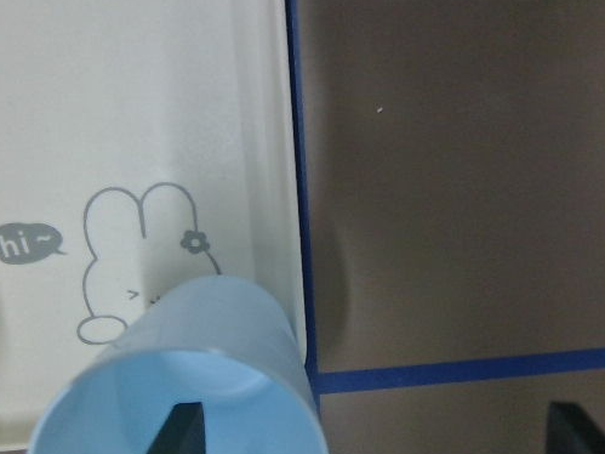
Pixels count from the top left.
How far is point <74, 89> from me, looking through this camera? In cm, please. ~20.5 centimeters.
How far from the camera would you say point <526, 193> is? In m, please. ~0.220 meters.
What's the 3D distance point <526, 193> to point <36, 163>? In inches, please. ~7.4 inches.
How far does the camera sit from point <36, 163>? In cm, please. ~21.1 centimeters.
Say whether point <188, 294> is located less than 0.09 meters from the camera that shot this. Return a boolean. False
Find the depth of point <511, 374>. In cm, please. ~24.0 centimeters.
